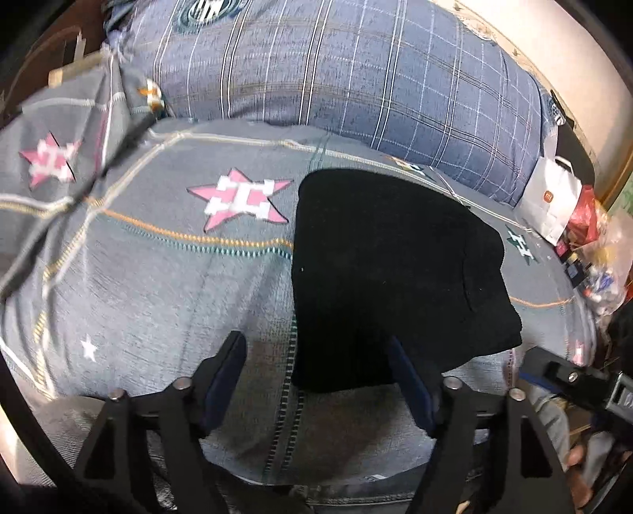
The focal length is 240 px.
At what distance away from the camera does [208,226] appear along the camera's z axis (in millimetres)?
184

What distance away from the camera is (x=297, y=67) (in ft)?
1.093

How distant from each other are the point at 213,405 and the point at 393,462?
0.147 meters

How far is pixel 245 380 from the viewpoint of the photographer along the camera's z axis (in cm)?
13.1

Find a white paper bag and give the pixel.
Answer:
(550, 197)

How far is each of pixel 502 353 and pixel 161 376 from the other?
0.973 feet

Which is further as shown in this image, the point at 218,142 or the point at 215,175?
the point at 218,142

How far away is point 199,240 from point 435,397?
0.182 metres

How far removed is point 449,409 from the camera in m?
0.062

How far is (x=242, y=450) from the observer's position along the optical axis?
11.6 cm

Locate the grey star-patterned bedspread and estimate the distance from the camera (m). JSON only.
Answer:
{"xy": [158, 285], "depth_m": 0.146}

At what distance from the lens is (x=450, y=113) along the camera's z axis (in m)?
0.392

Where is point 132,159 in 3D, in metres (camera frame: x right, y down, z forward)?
(-0.248, -0.152, 0.236)

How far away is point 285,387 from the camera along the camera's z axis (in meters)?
0.134

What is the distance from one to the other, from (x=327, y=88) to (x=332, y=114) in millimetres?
55

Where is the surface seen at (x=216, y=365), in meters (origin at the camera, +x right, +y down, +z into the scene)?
(-0.038, 0.036, 0.083)

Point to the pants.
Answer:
[388,272]

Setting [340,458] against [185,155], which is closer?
[340,458]

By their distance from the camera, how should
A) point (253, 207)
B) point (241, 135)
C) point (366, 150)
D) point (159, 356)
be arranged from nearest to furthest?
point (159, 356) → point (253, 207) → point (241, 135) → point (366, 150)

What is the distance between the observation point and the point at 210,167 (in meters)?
0.238
